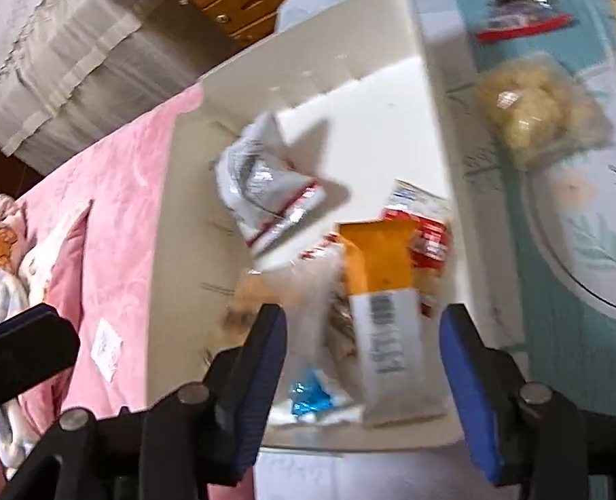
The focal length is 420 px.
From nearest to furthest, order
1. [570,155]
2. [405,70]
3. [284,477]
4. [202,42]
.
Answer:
[570,155]
[284,477]
[405,70]
[202,42]

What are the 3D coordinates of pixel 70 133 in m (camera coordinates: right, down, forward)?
(-1.138, -0.504, 1.675)

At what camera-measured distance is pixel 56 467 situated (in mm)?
64

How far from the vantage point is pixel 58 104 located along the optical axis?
1491 millimetres

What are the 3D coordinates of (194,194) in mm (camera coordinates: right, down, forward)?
(-105, -49, 371)

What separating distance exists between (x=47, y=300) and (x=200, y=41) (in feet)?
3.37

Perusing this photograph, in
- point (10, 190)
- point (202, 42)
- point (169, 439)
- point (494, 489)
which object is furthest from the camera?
point (10, 190)

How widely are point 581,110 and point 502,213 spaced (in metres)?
0.09

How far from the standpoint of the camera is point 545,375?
21.3 cm

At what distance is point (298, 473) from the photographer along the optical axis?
290 mm

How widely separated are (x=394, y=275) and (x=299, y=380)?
10.1 centimetres

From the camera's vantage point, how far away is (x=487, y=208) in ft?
0.86

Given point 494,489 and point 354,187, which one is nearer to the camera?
point 494,489

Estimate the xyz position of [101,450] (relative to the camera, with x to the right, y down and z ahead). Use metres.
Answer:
(-0.044, 0.043, 0.072)

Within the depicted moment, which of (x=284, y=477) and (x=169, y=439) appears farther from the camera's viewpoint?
(x=284, y=477)

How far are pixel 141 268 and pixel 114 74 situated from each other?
106.3 centimetres

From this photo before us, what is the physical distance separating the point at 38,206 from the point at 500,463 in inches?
58.80

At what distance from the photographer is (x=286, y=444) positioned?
0.21 m

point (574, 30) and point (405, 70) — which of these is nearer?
point (574, 30)

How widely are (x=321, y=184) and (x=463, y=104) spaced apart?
13.6cm

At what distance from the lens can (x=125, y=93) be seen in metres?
1.46

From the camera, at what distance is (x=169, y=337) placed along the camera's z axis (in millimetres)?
312

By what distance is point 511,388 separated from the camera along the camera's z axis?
80 mm
